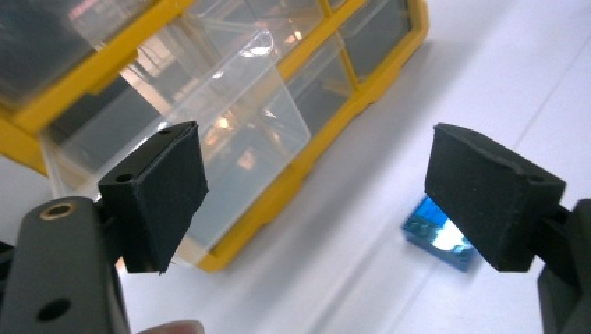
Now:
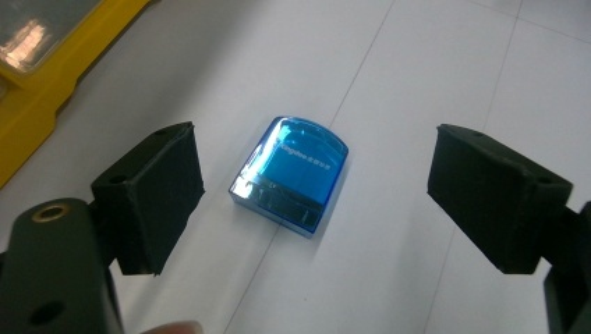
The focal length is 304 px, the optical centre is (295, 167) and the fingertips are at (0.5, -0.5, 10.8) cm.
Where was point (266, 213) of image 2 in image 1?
[429, 247]
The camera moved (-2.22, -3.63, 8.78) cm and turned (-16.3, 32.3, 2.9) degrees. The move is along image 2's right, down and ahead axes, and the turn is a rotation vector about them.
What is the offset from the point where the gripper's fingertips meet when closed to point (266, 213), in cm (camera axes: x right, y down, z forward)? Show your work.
In image 1: (429, 247)
Lens distortion: small
Without the rotation = (429, 247) rotated by (16.3, -32.3, -2.9) degrees = (249, 152)
Disparity in y = 152 − 213 = -61 px
Pixels from centre = 152 − 167 = -15 px
Depth = (focal length × move down − pixels from centre × move ahead) / disparity = (304 × (-3.63) − (-15) × 8.78) / (-61) = (-1103.52 − (-131.7)) / (-61) = -971.82 / (-61) = 15.9 cm
Right of the camera = (x − centre x) × depth / focal length = (266 − 295) × 15.9 / 304 = -1.5 cm
Down from the camera = (y − centre y) × depth / focal length = (213 − 167) × 15.9 / 304 = 2.4 cm
Offset = (right, down, depth) − fingertips = (-1.5, 2.4, 15.9) − (0.5, -0.5, 10.8) = (-2.0, 2.9, 5.1) cm
If I closed now, would that point be between the fingertips? no
